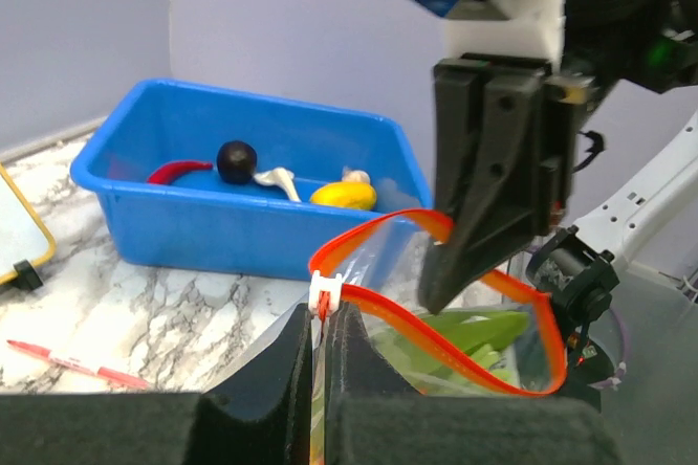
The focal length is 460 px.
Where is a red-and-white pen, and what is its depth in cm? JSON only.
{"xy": [42, 353], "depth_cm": 41.3}
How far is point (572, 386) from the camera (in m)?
0.52
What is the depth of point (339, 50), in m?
0.79
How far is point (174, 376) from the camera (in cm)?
43.0
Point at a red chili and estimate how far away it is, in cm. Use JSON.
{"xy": [175, 168], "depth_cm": 67.0}
